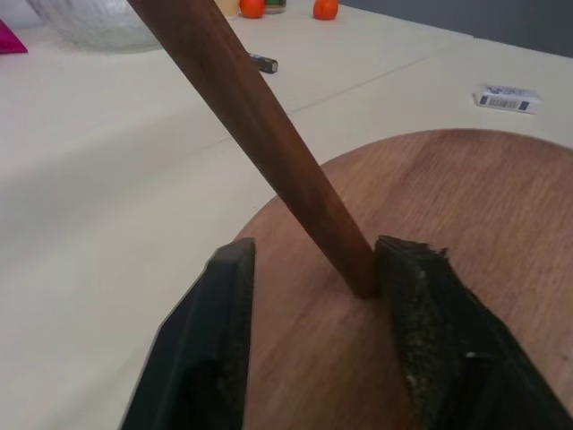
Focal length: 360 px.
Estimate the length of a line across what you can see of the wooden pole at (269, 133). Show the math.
Real span ≈ 1.1 cm
Opposite edges: (245, 152), (288, 119)
Span in the image = √((288 − 245)² + (152 − 119)²) = 54 px
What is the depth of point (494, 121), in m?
0.314
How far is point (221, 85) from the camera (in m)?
0.067
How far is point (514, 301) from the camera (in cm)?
9.6
